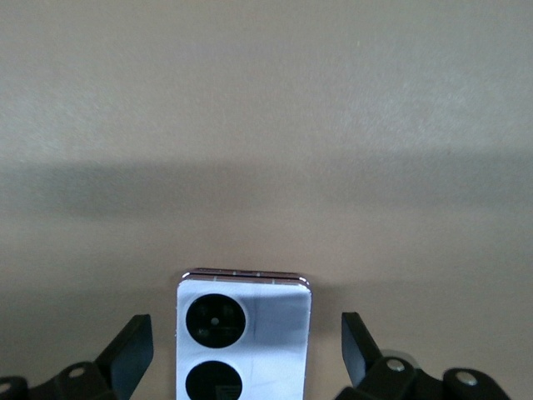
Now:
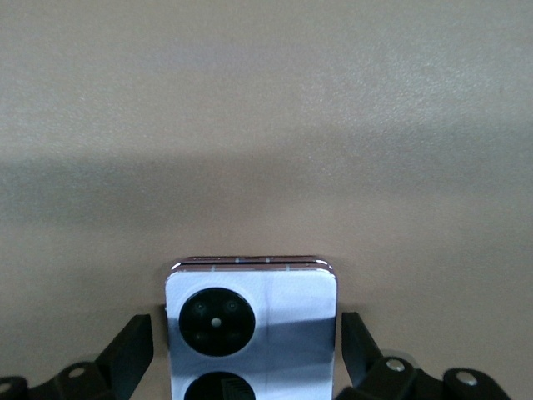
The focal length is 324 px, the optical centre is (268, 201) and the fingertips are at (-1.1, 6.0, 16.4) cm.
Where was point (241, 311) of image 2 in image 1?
[235, 313]
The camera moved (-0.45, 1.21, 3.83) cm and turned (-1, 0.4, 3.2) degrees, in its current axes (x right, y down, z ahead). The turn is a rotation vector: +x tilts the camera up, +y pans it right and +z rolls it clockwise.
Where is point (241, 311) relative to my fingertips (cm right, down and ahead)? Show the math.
In image 1: (235, 313)
Lens distortion: small
Without the rotation = (235, 313) rotated by (1, -0.4, -3.2) degrees = (239, 308)
Disparity in y = 308 - 311 = -3 px, too small to triangulate
Depth by eye ~ 13.4 cm
Right of the camera = (x - centre x) * depth / focal length = (241 - 268) * 13.4 / 324 = -1.1 cm
Down from the camera = (y - centre y) * depth / focal length = (311 - 201) * 13.4 / 324 = 4.5 cm
From the fingertips = (right, down, depth) - fingertips = (-1.1, 4.5, 13.4) - (-1.1, 6.0, 16.4) = (0.0, -1.5, -3.0) cm
Is that point where the fingertips would close? maybe
